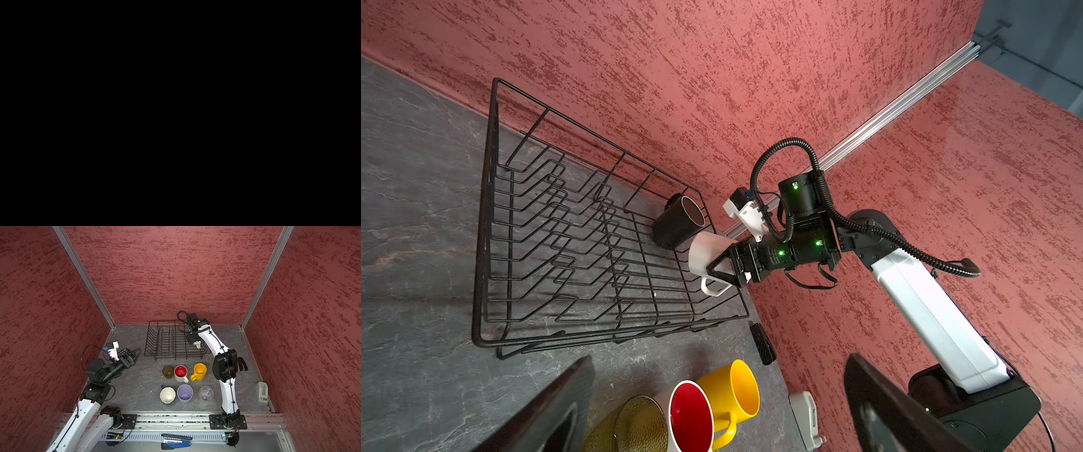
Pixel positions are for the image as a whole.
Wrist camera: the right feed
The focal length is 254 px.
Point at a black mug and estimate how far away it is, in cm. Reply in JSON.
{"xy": [677, 227], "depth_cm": 56.4}
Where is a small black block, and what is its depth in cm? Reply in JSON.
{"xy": [764, 343], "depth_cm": 72.7}
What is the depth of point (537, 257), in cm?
37.2
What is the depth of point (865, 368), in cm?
8.3
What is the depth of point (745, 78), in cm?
56.7
